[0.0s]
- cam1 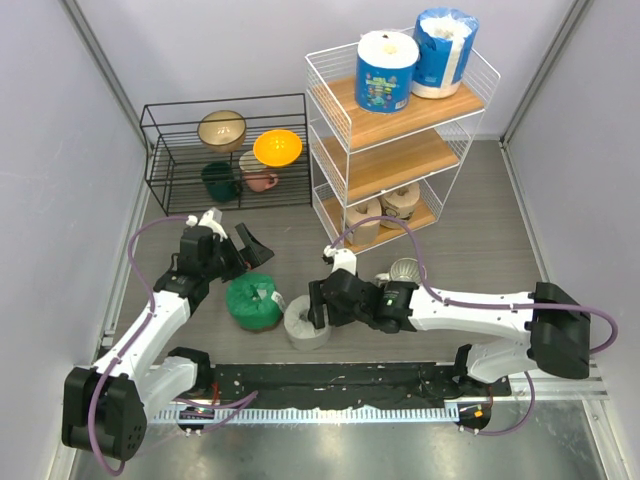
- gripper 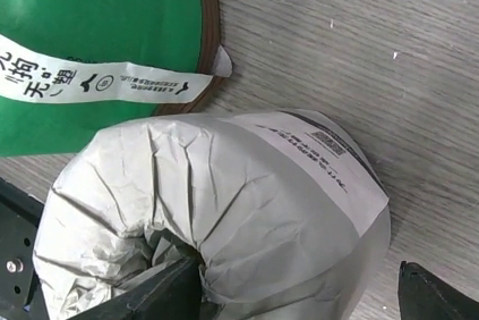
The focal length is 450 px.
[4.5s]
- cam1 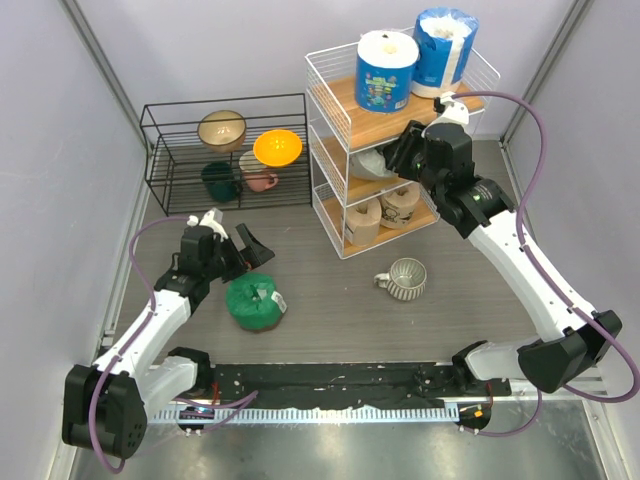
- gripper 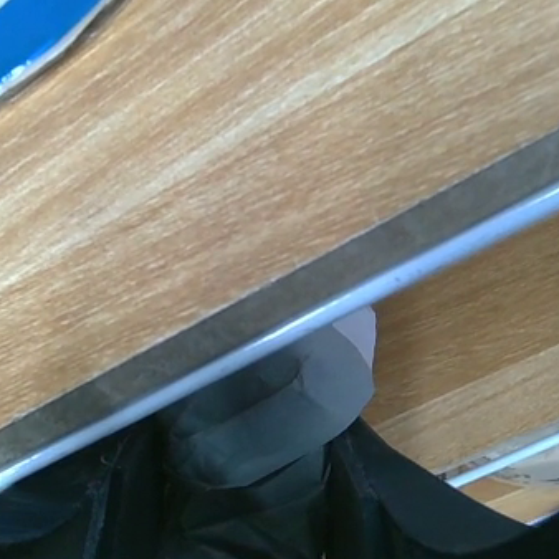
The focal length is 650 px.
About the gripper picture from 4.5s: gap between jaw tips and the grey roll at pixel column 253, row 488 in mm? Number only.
33
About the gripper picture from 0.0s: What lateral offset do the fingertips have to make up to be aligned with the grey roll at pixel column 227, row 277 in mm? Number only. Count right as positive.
-19
